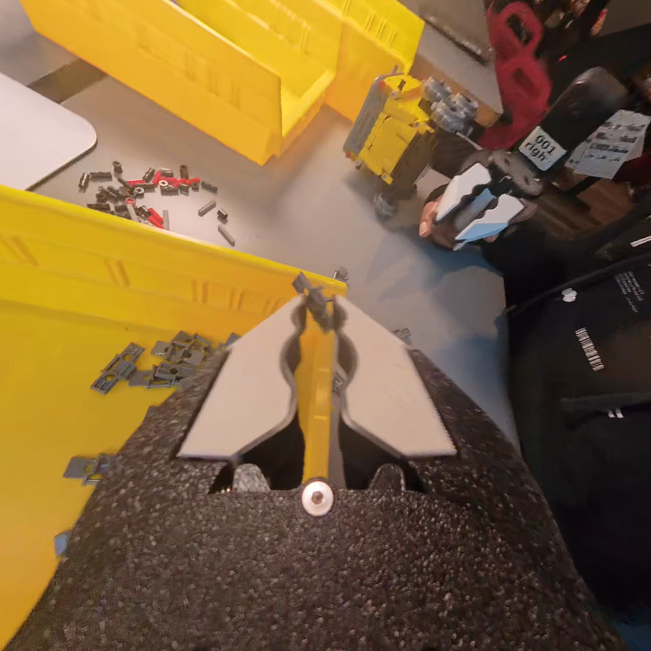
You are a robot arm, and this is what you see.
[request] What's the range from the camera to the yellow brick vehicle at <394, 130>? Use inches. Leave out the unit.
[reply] 12.6
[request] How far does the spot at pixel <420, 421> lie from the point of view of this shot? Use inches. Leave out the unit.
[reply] 2.8
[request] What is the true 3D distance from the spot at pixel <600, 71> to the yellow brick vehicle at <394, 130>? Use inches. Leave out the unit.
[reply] 6.9
